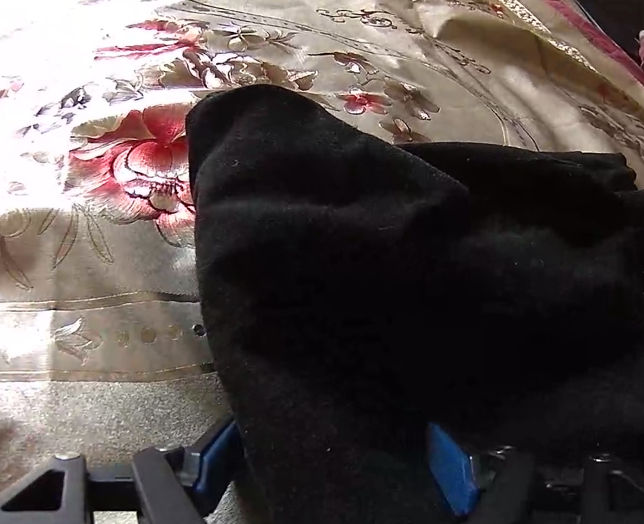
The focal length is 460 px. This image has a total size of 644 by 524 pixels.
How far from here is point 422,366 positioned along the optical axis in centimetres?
15.7

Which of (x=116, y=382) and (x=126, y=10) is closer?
(x=116, y=382)

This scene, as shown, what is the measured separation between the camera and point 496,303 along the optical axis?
0.162 meters

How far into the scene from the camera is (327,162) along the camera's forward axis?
0.555 feet

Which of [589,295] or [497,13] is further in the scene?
[497,13]

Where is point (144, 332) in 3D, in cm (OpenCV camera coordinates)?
(-6.7, 2.5, 16.0)

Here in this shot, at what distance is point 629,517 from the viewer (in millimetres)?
56

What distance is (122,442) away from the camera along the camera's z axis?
130 mm

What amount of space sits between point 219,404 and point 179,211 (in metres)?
0.100

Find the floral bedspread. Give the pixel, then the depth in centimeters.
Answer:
(24, 170), 20.5 centimeters

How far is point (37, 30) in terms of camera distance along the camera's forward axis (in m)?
0.321

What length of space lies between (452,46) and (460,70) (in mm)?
89

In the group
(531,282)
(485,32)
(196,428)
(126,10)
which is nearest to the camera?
(196,428)

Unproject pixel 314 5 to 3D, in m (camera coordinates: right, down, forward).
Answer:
(-0.010, -0.297, 0.467)

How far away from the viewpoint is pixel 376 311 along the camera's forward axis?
159 mm

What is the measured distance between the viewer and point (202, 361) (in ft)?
0.522

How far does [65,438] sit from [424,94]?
359 mm

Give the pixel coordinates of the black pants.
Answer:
(391, 287)

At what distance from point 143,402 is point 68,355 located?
3.4 centimetres
